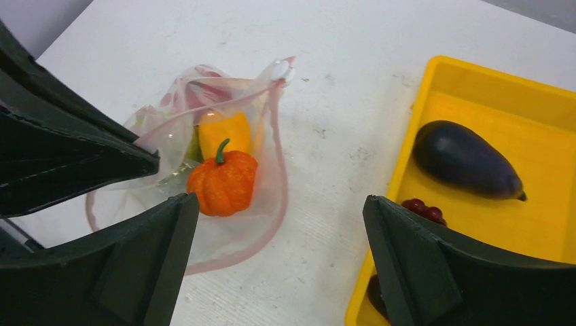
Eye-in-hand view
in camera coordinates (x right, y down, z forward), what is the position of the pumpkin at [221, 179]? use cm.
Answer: (-6.6, 1.7, 30.3)
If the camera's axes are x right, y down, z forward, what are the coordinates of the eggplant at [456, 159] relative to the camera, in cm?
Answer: (20.4, -0.4, 34.9)
